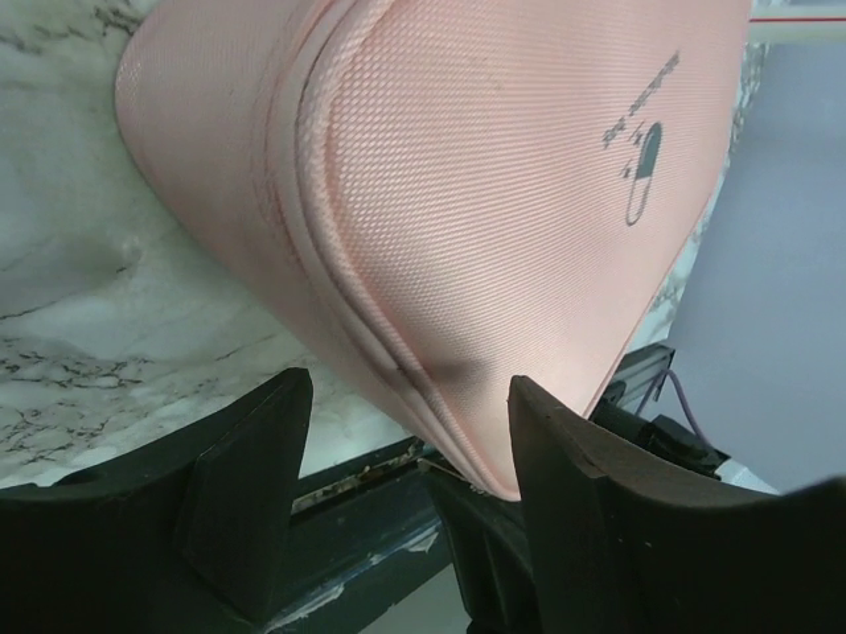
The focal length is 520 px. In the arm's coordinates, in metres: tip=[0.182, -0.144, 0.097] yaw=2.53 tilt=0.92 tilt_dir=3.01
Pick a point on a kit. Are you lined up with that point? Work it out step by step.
Kit: at (502, 198)
Going straight down, the gripper lands at: (404, 388)
Error right in the image ≈ 0.023 m
Error up in the image ≈ 0.053 m
Image right, in the arm's axes = (cos(yaw), sin(yaw)) = (cos(2.53), sin(2.53)) = (-0.819, 0.574)
Image up, in the arm's axes = (-sin(yaw), cos(yaw)) = (-0.574, -0.819)
Move = error right · image right + error up · image up = 0.023 · (-0.819, 0.574) + 0.053 · (-0.574, -0.819) = (-0.049, -0.030) m
Target = tip + move = (0.182, -0.144) + (-0.049, -0.030) = (0.133, -0.174) m
Length of the move = √((-0.049)² + (-0.030)²) = 0.057 m
Lined up (within 0.02 m)? 0.057 ≥ 0.02, so no
